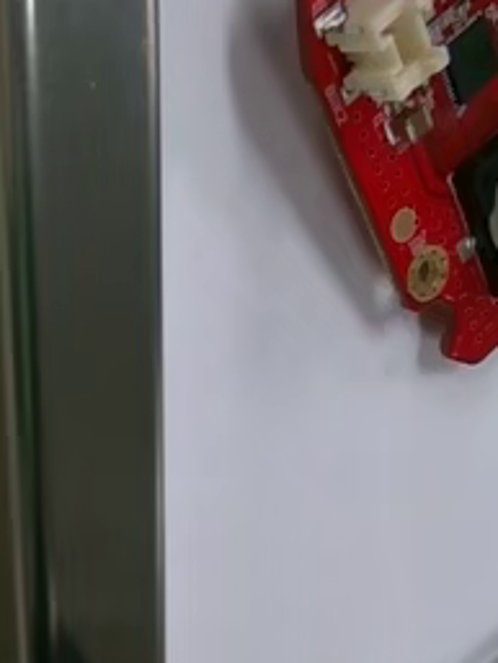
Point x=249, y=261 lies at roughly 11.8 cm from the camera.
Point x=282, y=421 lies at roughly 12.2 cm from the camera.
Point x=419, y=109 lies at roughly 12.2 cm from the camera.
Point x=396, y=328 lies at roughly 12.9 cm from the camera.
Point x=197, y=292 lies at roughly 11.5 cm from the camera.
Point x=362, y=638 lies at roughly 13.1 cm from the camera.
